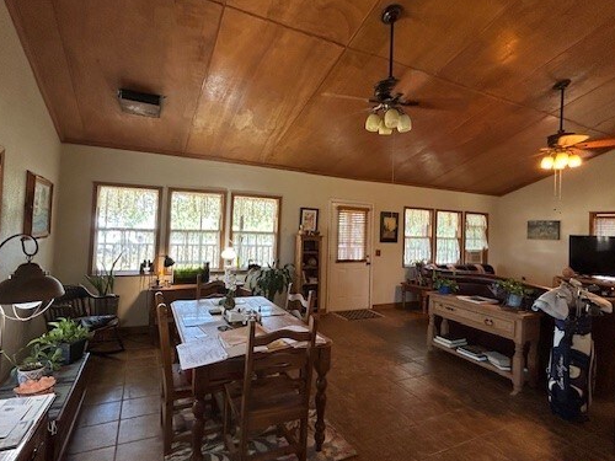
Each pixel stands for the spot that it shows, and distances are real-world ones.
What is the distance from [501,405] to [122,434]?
10.5ft

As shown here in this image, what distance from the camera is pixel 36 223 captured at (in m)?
3.06

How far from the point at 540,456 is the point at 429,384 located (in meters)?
1.08

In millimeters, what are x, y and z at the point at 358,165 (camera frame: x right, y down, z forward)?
(902, -1171, 5680)

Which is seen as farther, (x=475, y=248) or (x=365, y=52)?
(x=475, y=248)

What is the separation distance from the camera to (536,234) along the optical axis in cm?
724

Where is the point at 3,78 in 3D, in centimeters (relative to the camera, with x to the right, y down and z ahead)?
(-214, -107, 214)

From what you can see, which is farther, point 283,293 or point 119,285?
point 283,293

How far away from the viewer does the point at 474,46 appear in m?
3.02

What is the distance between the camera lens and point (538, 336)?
3233 millimetres

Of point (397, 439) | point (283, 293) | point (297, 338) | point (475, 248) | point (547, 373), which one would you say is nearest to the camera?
point (297, 338)

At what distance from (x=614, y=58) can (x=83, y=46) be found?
17.1 feet

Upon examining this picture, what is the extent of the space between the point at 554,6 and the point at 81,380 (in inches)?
197

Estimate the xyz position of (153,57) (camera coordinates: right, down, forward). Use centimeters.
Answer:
(-141, -158, 280)

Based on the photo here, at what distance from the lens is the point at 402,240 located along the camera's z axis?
669 cm

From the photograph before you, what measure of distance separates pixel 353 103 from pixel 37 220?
12.0ft

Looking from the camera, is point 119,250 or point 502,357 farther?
point 119,250

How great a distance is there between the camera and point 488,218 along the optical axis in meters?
7.94

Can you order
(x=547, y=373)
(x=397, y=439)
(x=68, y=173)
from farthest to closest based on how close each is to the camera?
1. (x=68, y=173)
2. (x=547, y=373)
3. (x=397, y=439)

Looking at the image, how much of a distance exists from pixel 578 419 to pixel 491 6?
3464 millimetres

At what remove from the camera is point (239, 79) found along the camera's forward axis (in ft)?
10.6

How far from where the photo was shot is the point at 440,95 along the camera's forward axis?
376cm

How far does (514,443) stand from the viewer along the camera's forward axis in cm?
244
